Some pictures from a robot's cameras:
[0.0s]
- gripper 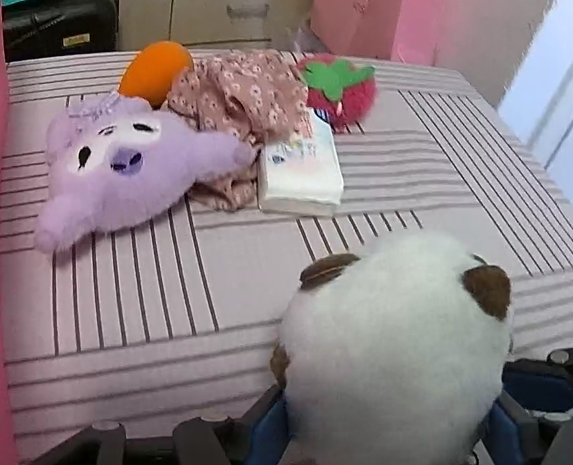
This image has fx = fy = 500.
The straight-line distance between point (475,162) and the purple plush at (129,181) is 9.5 inches.
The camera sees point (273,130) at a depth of 10.4 inches.
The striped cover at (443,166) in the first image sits 12.9 inches from the camera.
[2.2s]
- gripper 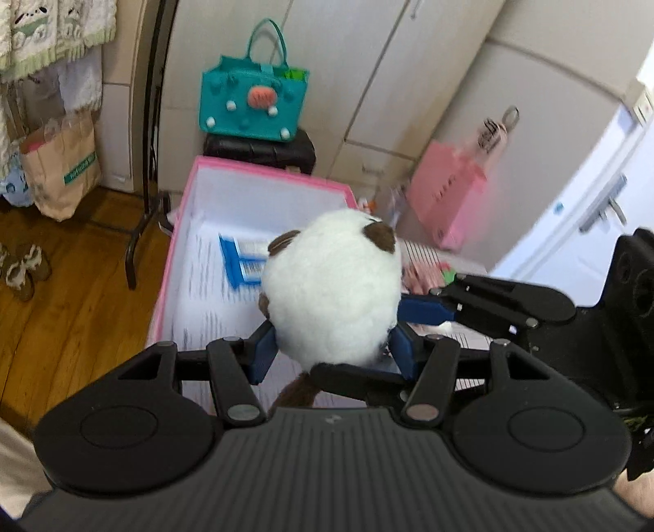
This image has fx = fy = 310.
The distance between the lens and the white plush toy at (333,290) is 4.8 inches.
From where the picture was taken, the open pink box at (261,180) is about 14.4 inches away.
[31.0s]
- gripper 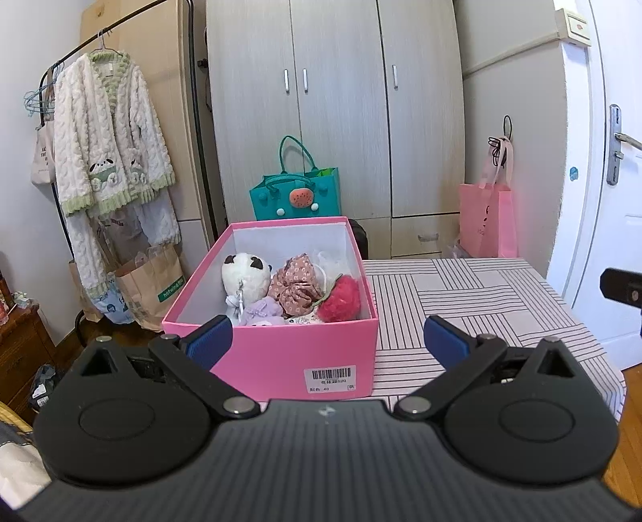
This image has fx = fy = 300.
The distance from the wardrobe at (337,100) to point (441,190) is 23.1 inches.
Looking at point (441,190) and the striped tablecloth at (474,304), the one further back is point (441,190).
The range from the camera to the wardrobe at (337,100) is 42.0 inches.
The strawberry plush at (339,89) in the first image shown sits 12.3 inches from the camera.
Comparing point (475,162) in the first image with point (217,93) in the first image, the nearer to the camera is point (217,93) in the first image.
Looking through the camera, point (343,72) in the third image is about 40.2 inches away.
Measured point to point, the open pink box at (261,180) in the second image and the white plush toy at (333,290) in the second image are 11.0 inches apart.
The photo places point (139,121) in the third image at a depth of 38.9 inches.
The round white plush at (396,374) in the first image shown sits 4.6 inches from the camera.
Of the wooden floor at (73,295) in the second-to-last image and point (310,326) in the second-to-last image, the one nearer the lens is point (310,326) in the second-to-last image.
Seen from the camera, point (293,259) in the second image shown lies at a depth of 4.9 inches.
